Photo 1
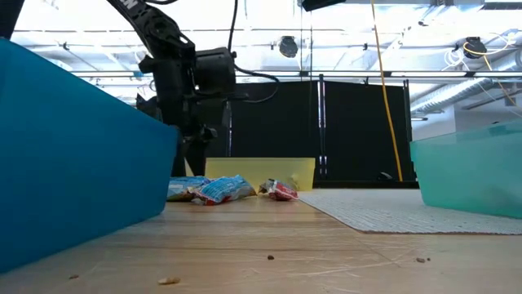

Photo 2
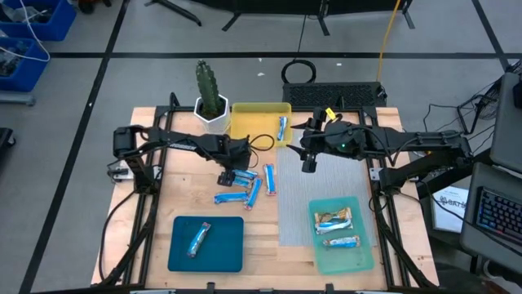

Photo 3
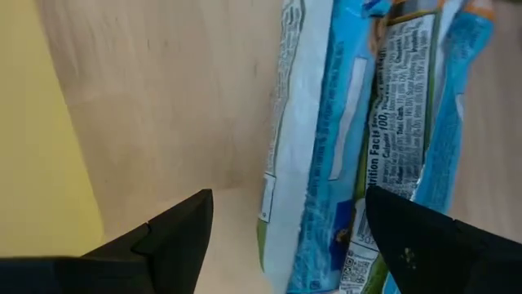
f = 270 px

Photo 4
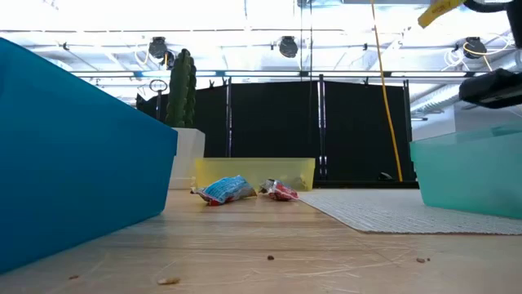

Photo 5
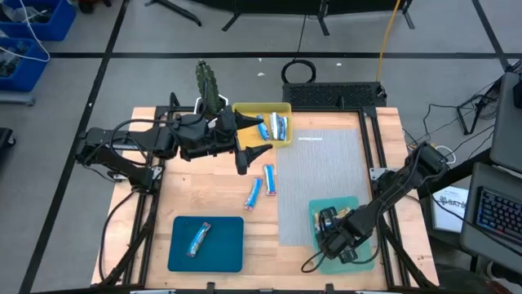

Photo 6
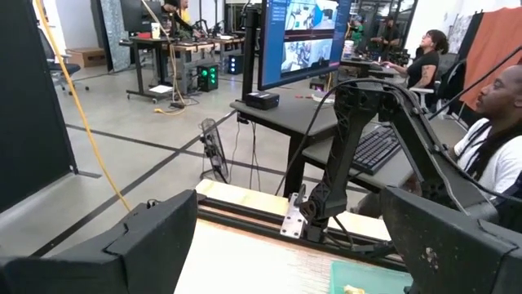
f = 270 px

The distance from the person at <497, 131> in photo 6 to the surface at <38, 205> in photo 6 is 2785mm.
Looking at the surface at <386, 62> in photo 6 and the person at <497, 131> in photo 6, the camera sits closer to the person at <497, 131> in photo 6.
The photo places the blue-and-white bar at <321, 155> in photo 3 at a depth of 97mm.
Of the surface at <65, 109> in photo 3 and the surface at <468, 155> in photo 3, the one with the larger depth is the surface at <65, 109> in photo 3.
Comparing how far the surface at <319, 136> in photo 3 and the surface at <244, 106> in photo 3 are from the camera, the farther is the surface at <244, 106> in photo 3.
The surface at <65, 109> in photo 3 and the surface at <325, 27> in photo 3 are 127mm apart.
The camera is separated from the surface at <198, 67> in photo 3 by 121mm.
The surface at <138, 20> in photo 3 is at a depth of 123mm.
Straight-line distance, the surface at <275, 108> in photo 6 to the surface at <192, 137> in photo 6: 2199mm.
